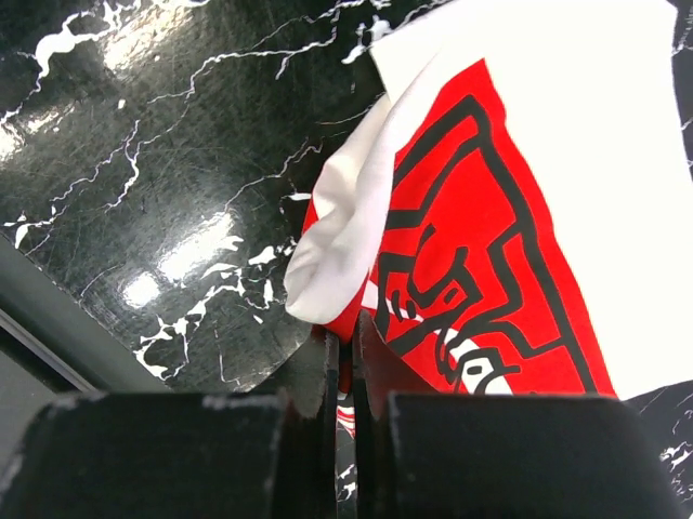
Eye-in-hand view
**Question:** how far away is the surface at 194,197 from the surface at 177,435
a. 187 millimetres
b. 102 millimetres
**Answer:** a

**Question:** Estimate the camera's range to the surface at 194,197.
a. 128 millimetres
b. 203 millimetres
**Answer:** b

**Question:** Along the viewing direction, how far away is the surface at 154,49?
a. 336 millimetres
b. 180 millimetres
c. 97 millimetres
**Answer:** b

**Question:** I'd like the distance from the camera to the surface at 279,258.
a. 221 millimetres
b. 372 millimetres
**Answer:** a

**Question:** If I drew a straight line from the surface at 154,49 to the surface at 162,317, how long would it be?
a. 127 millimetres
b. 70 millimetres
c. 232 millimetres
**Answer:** a

